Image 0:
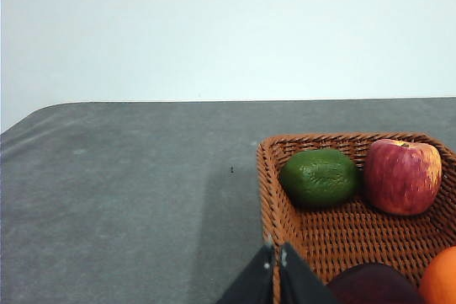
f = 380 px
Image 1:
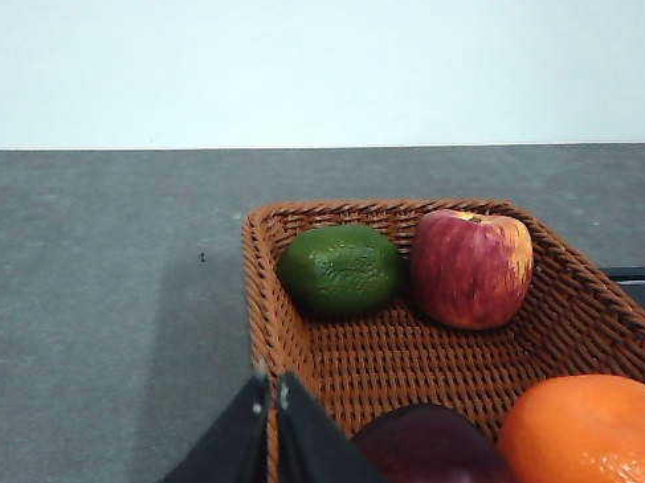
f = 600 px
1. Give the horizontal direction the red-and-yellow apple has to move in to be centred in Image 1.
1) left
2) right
1) left
